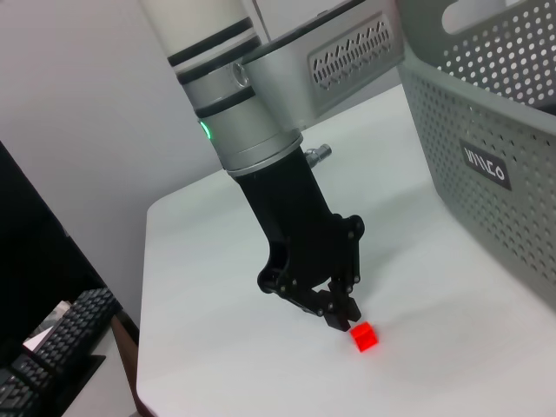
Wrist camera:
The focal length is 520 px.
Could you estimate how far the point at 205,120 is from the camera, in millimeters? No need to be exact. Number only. 322
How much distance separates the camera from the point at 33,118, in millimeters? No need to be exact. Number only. 737
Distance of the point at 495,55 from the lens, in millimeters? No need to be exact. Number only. 509
